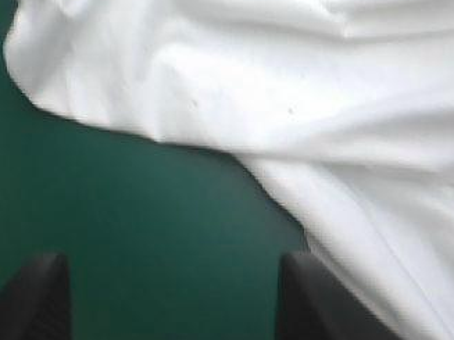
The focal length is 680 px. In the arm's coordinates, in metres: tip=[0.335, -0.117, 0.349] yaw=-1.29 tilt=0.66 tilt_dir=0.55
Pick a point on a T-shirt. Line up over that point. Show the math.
T-shirt: at (357, 72)
Where the gripper would land: (275, 303)
Gap right in the picture: about 0.053 m
Gap up in the picture: about 0.120 m
Picture right, in the arm's axes = (cos(yaw), sin(yaw)) = (cos(-1.29), sin(-1.29)) = (0.277, -0.961)
Picture up, in the arm's axes = (-sin(yaw), cos(yaw)) = (0.961, 0.277)
Move = gap right * picture right + gap up * picture up = 0.053 * (0.277, -0.961) + 0.120 * (0.961, 0.277) = (0.130, -0.018) m
New position = tip + move = (0.335, -0.117) + (0.130, -0.018) = (0.465, -0.135) m
Length of the move = sqrt(0.130^2 + (-0.018)^2) = 0.131 m
Lined up before moving (within 0.02 m)? 0.131 >= 0.02, so no
